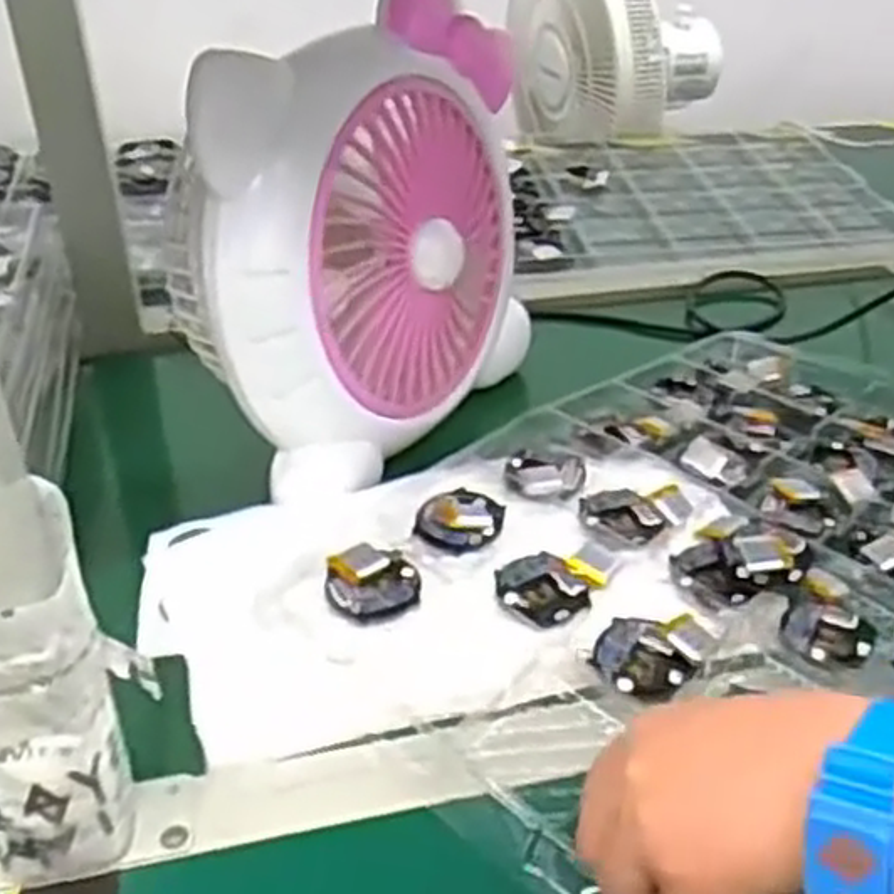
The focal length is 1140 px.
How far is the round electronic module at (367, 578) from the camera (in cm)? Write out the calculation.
Opposite edges: (323, 584), (421, 584)
True size ≈ 4.6 cm
Size in the image = 421 - 323 = 98 px
Distance = focal length · true size / size in the image = 1140 · 4.6 / 98 = 53.5 cm
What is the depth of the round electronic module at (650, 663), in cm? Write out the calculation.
Opposite edges: (587, 657), (706, 657)
True size ≈ 5.5 cm
Size in the image = 706 - 587 = 119 px
Distance = focal length · true size / size in the image = 1140 · 5.5 / 119 = 52.7 cm
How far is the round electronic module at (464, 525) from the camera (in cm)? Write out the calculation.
Opposite edges: (414, 520), (504, 520)
True size ≈ 4.5 cm
Size in the image = 504 - 414 = 90 px
Distance = focal length · true size / size in the image = 1140 · 4.5 / 90 = 57.0 cm
